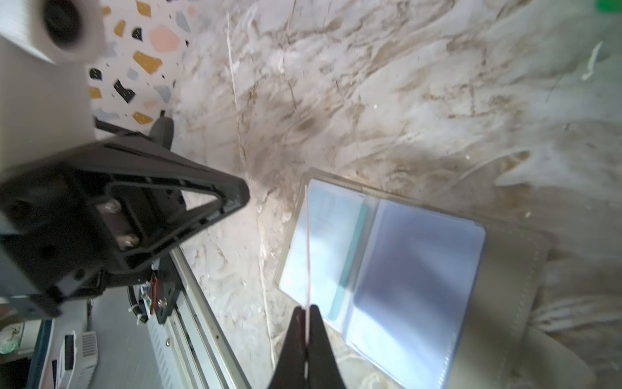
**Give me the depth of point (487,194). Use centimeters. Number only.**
12.4

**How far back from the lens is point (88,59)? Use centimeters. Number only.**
10.7

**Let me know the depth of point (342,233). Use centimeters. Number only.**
16.8

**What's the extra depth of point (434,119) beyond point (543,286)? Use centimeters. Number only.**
4.3

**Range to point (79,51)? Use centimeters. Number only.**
10.3

